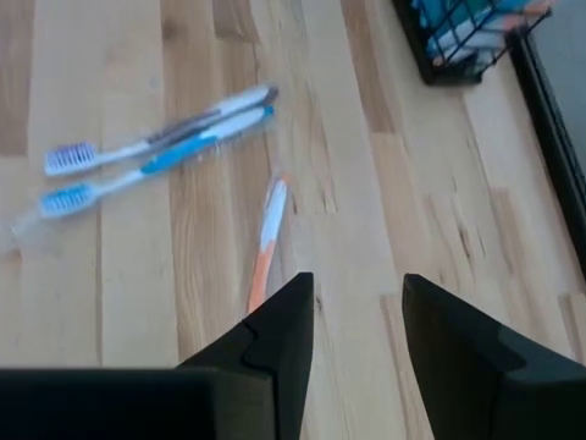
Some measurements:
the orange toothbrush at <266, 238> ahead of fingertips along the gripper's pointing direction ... 18 cm
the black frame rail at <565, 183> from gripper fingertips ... 42 cm
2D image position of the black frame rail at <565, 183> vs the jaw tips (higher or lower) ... Higher
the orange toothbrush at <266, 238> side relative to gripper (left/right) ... Left
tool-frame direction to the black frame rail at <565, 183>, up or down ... Down
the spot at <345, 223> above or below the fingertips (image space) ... Above
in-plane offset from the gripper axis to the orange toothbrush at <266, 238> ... Left 5 cm, down 6 cm
